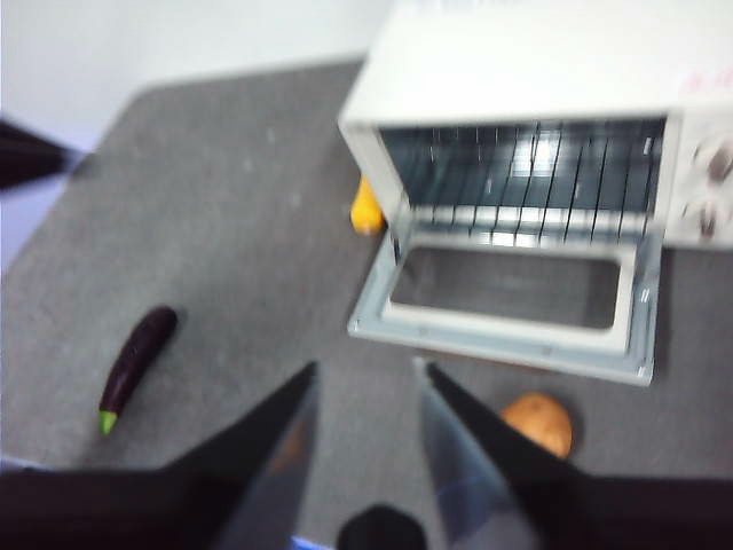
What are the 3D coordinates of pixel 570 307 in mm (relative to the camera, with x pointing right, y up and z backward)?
(201, -35, -532)

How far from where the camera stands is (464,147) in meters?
0.63

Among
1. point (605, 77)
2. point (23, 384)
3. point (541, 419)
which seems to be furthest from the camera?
point (23, 384)

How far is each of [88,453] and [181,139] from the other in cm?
55.1

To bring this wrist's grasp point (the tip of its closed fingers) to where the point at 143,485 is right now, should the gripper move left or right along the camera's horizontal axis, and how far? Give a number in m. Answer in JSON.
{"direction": "left", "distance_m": 0.025}

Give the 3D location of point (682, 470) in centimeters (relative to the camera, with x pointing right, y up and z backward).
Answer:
(25.2, -16.2, -42.6)

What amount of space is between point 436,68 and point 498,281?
0.23 m

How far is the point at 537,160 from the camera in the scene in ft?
1.95

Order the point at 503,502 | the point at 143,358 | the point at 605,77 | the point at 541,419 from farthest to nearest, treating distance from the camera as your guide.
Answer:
the point at 143,358
the point at 541,419
the point at 605,77
the point at 503,502

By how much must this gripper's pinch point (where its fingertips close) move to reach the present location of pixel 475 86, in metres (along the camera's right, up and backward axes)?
(0.087, 0.189, -0.318)

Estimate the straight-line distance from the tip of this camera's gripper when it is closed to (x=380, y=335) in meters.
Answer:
0.41

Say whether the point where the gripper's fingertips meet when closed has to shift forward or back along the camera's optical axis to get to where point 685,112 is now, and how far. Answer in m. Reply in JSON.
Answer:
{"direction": "forward", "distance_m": 0.240}

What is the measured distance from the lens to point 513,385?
1.665 ft

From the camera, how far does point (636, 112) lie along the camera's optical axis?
387 mm

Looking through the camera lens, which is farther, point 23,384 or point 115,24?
point 115,24

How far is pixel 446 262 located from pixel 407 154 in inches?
5.37

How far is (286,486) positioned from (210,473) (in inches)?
1.64

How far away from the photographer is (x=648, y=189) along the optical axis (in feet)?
1.72

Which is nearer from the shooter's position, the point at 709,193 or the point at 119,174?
the point at 709,193

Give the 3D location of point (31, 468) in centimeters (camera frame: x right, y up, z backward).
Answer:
(-43.3, -24.5, -65.0)

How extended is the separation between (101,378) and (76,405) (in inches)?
1.72

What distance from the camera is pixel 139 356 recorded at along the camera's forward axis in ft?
2.11

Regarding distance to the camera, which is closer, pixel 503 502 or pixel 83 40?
pixel 503 502

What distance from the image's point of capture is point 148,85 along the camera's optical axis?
1079mm

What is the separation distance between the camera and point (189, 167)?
875 mm

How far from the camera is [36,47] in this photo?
3.414 ft

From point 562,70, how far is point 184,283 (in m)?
0.55
